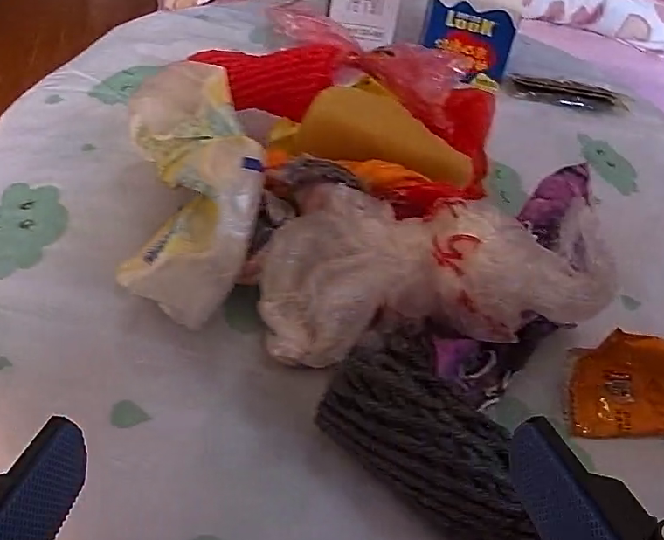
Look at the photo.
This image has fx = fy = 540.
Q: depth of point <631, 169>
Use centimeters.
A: 36.5
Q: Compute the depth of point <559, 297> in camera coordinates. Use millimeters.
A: 180
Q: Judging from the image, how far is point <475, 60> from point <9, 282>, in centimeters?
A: 37.8
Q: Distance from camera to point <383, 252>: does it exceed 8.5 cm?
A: Yes.
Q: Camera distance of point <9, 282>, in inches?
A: 8.0
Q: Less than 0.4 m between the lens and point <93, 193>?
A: Yes.
